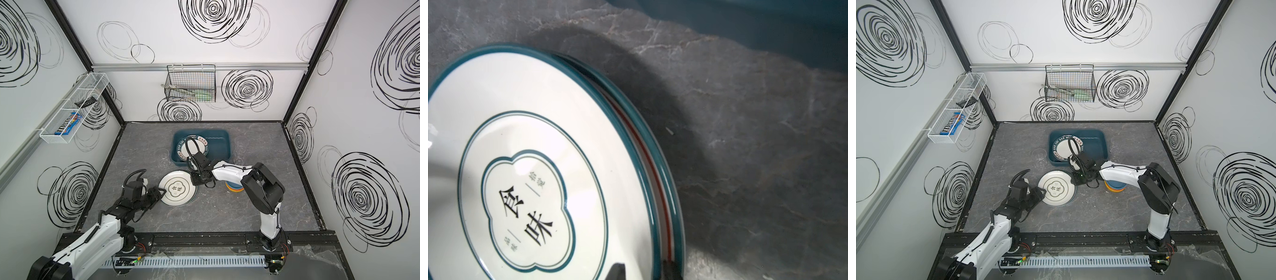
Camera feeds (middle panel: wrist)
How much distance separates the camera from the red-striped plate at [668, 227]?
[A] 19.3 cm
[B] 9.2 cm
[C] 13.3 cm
[B] 9.2 cm

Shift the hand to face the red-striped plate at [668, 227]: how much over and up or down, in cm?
Right 1.3 cm, then up 1.9 cm

